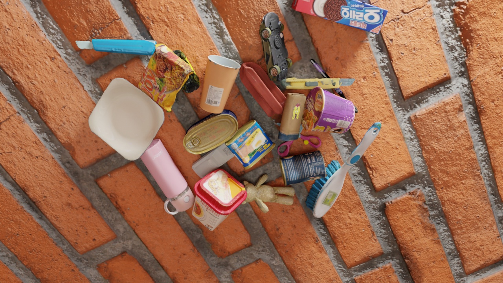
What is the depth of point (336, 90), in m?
0.897
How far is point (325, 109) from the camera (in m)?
0.838
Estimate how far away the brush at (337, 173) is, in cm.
94.0
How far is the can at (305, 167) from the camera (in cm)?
95.0
